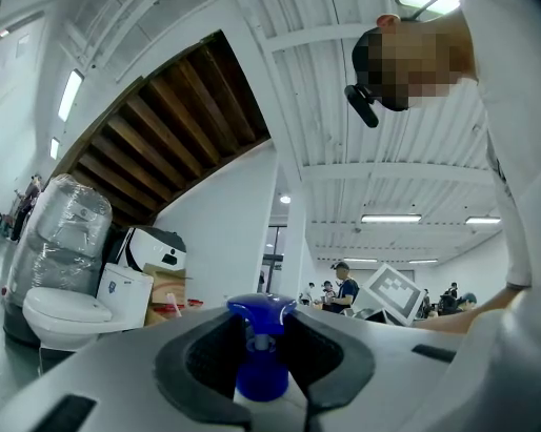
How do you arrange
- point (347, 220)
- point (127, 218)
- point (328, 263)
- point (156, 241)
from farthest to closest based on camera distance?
point (328, 263) → point (347, 220) → point (127, 218) → point (156, 241)

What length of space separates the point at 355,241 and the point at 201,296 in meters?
4.488

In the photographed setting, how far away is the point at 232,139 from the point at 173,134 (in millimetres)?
668

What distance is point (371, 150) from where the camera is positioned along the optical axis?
1.918m

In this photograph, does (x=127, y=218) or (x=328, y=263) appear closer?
(x=127, y=218)

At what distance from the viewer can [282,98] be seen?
4.373 feet

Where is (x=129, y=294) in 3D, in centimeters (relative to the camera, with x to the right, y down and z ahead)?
(-75.9, 42.0, 61.3)

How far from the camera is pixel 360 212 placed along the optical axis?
313.7 centimetres

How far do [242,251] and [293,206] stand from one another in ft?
4.513

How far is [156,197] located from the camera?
1.871 metres

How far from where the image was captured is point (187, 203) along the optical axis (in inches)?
76.57

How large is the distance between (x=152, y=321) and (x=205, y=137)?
1804 millimetres

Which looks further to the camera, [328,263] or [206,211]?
[328,263]

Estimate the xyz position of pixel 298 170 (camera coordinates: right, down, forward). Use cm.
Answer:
(38.6, -62.6, 215.4)

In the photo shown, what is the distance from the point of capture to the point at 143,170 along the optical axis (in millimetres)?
1535

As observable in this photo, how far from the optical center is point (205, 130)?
5.230 ft

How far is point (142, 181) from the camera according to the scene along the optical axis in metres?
1.536

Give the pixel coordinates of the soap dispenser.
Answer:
(262, 374)
